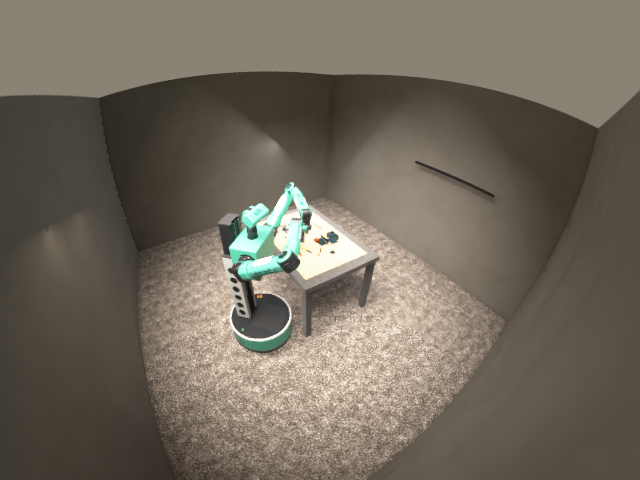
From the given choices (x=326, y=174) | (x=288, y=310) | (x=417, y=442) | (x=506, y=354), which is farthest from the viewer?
(x=326, y=174)

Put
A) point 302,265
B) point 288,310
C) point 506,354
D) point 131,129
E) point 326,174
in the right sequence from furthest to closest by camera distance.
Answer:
point 326,174, point 131,129, point 288,310, point 302,265, point 506,354

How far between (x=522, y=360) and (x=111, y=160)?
428.7cm

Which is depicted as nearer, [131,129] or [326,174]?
[131,129]

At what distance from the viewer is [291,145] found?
3884 mm

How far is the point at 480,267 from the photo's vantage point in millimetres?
2512

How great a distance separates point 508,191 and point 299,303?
255.9 cm

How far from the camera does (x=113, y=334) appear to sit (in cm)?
136.0

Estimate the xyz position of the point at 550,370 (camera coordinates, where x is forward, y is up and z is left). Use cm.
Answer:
(36.4, -33.7, -59.6)

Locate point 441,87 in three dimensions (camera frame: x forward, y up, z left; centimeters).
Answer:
(219.6, 175.6, -139.9)

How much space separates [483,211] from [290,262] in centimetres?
230.5

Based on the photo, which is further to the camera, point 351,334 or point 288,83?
point 288,83

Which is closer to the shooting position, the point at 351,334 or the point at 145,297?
the point at 351,334

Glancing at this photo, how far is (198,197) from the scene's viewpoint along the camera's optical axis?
340.2 cm

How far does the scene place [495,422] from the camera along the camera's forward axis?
1.460 ft

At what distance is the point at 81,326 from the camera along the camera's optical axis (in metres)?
0.930

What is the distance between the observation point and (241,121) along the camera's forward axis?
3.200 metres

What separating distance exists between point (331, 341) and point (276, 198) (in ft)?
9.211

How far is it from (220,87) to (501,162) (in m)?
3.602

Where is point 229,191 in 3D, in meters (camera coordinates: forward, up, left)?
(3.667, 0.772, 1.441)

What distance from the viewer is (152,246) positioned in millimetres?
3273

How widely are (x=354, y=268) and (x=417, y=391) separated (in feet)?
4.118

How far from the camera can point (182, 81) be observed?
2403mm
